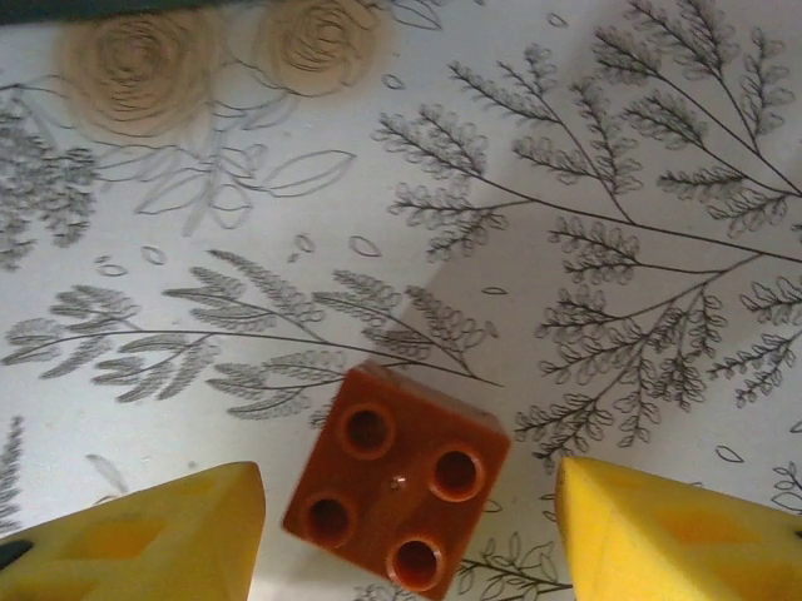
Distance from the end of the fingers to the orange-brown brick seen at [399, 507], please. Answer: It measures 0.010 meters.
